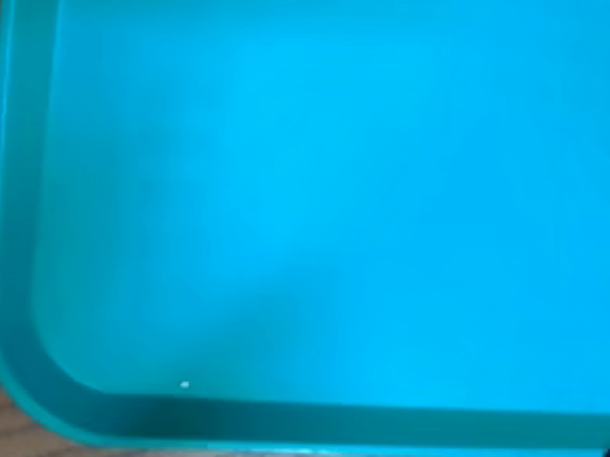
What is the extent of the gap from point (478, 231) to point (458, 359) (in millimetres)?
52

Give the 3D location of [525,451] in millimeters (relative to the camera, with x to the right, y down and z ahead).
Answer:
(85, 87, 268)

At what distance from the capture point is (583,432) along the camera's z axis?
11.08 inches

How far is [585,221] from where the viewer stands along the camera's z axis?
11.09 inches

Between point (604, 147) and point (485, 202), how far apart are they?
5.6 centimetres

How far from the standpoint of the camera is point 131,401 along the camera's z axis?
0.24 meters

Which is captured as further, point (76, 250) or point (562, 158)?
point (562, 158)

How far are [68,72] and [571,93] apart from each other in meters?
0.19

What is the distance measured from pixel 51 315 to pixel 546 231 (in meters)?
0.19

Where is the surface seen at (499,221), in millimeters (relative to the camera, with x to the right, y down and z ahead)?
(77, -3, 273)

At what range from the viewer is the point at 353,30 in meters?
0.25

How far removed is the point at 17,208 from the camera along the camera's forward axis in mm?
228

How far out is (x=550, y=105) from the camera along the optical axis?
0.27m

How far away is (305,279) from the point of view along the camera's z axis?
0.26 metres

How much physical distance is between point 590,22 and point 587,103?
32 mm

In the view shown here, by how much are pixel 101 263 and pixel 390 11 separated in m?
0.14

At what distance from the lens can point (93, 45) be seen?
23.2cm

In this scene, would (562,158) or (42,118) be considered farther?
(562,158)

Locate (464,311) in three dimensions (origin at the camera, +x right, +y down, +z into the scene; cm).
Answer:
(6.3, 3.3, 27.3)

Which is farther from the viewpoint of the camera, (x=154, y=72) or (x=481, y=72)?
(x=481, y=72)

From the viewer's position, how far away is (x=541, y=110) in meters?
0.27
